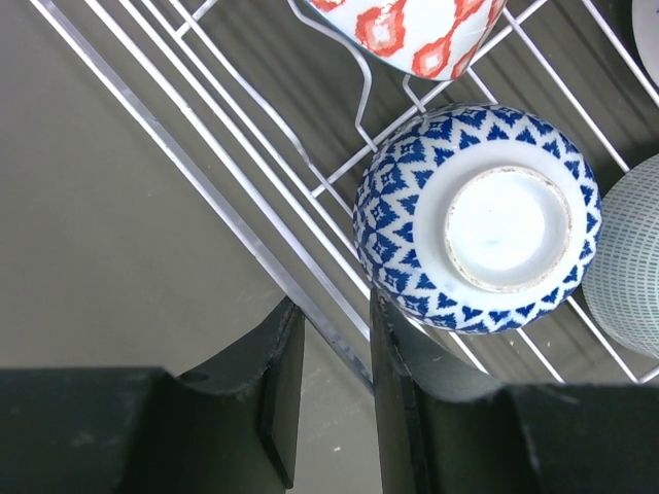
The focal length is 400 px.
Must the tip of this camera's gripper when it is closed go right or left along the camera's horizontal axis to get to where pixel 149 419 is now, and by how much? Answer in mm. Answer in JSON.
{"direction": "left", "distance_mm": 17}

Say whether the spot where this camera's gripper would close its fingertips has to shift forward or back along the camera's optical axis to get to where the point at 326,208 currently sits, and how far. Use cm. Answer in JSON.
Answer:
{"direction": "forward", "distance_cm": 8.6}

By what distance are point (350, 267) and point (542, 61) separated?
15.1 centimetres

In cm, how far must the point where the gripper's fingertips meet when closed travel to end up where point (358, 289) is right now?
9.3

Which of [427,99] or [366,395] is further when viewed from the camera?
[366,395]

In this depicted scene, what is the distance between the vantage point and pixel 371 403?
0.829ft

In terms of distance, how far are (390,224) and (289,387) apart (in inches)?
3.48

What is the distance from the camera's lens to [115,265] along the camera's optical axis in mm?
253

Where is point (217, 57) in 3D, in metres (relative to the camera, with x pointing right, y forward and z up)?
(-0.066, 0.227, 0.108)

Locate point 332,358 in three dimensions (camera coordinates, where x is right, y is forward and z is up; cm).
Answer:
(-0.2, 25.0, -6.9)

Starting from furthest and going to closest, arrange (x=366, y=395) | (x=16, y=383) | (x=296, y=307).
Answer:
(x=366, y=395)
(x=296, y=307)
(x=16, y=383)

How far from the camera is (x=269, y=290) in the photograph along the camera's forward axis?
0.247 metres

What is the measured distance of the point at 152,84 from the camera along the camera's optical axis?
0.757ft

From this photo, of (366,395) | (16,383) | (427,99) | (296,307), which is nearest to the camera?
(16,383)

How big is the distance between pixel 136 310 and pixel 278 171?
0.129 m

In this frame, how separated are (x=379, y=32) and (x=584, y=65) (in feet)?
0.479

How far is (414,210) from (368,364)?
12.5 centimetres

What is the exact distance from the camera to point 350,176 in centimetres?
23.1

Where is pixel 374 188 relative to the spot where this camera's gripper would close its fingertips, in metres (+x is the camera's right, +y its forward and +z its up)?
(0.016, 0.023, 0.044)

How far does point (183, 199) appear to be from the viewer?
0.242m

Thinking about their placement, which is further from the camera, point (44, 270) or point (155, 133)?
point (44, 270)

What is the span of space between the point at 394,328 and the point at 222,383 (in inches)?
2.00

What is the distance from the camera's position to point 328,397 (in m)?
0.255

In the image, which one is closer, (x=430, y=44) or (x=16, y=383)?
(x=16, y=383)

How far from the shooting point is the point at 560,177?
0.506 ft

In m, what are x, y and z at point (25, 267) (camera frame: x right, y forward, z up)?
(-0.202, 0.259, -0.013)

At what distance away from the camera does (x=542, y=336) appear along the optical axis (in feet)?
0.774
